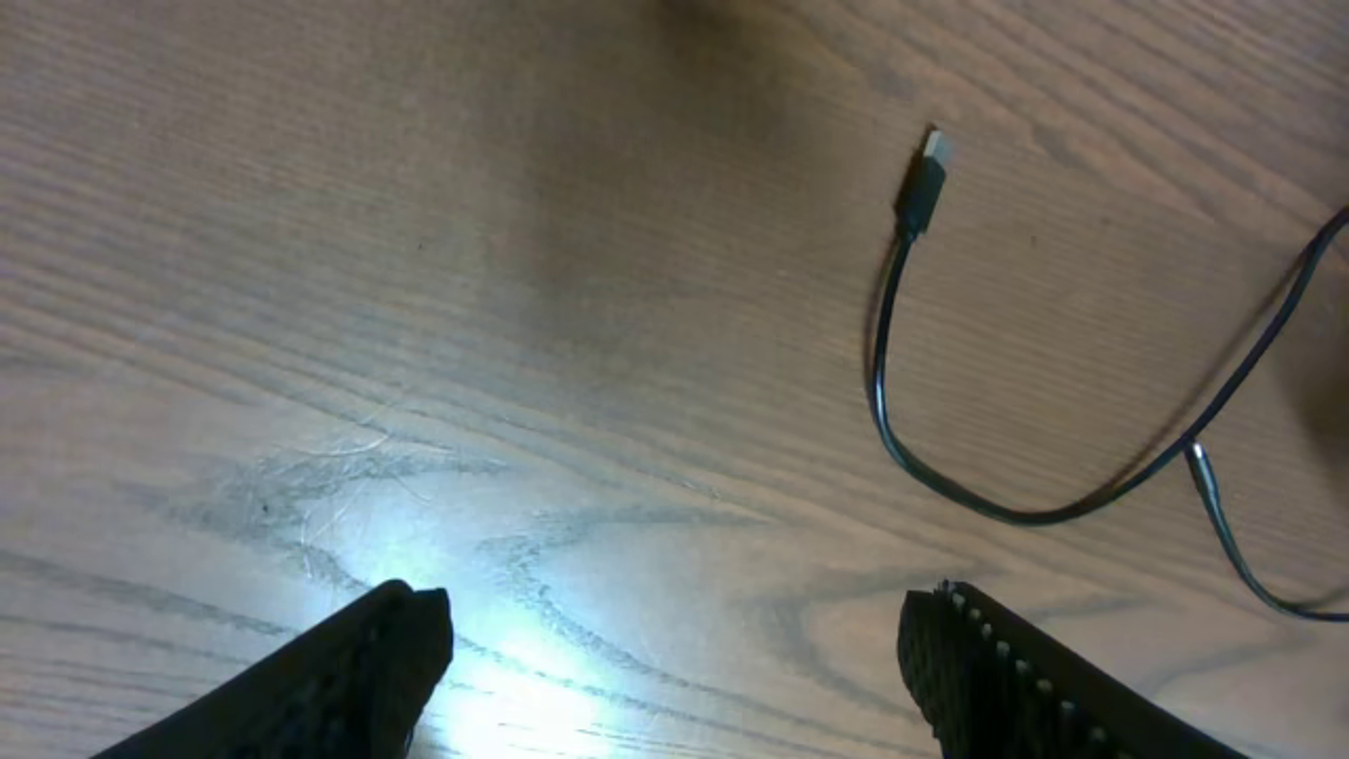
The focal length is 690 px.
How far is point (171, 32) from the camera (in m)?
0.221
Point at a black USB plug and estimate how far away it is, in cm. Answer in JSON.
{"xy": [915, 203], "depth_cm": 28.0}
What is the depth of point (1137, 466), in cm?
31.7
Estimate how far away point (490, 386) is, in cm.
25.2
